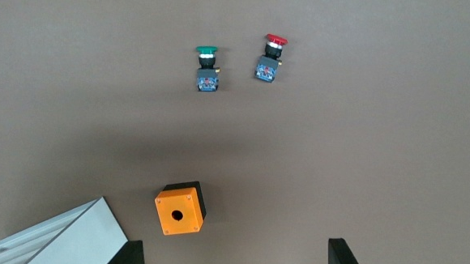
what is distance of the orange box to the camera
Give it in millimeters.

581

How wide is the orange box from the gripper's point of view? Give it in millimeters.

86

